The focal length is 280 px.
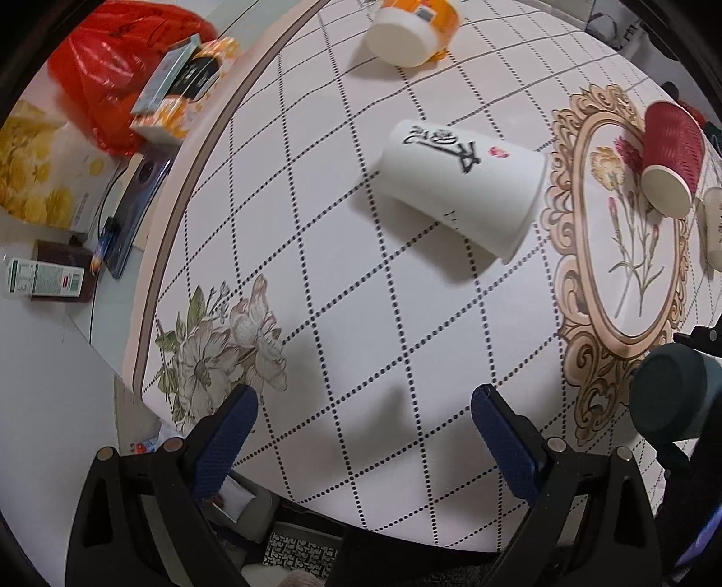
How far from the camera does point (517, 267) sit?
0.17m

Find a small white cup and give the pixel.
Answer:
(712, 225)

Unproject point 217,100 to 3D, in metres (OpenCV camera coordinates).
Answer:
(-0.156, -0.222, 0.205)

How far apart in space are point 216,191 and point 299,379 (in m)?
0.18

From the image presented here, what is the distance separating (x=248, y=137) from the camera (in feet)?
0.67

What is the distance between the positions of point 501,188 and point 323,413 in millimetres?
177

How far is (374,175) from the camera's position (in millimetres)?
183

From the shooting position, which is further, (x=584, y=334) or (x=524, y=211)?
(x=584, y=334)

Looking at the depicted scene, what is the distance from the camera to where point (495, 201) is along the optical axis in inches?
4.47

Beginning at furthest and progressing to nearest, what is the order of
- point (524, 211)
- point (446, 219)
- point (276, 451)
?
point (276, 451), point (446, 219), point (524, 211)

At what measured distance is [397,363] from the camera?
178 mm

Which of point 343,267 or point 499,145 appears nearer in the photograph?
point 499,145

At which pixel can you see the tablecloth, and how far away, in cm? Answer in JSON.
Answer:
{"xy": [342, 352], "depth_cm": 18.4}

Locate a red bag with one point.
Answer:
[113, 67]

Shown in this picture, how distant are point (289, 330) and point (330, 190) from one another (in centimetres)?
10.5

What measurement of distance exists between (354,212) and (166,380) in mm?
230

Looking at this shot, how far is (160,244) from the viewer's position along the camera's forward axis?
0.710ft

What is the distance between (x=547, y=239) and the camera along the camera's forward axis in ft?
0.53

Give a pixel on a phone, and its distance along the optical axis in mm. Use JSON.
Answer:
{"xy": [135, 203], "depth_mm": 222}

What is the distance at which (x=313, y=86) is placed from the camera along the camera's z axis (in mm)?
194

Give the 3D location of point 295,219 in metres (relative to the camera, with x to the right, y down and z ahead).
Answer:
(-0.049, -0.064, 0.192)

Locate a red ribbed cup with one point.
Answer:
(669,163)
